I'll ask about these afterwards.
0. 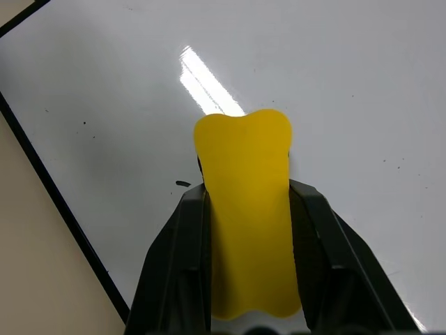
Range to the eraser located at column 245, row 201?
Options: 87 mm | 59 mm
87 mm
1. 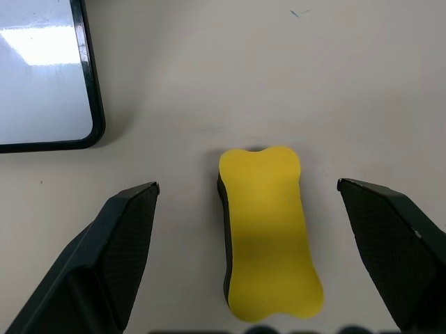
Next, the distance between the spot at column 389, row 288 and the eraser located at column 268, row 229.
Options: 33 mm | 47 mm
47 mm
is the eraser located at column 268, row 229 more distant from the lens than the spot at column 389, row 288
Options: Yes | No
Yes
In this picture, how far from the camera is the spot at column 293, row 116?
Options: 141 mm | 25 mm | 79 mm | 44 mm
141 mm
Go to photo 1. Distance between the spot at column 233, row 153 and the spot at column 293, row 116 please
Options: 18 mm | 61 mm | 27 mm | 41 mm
41 mm
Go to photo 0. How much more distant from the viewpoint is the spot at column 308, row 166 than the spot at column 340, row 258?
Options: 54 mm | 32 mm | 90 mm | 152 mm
54 mm
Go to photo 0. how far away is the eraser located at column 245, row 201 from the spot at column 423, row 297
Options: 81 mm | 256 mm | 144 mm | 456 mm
81 mm
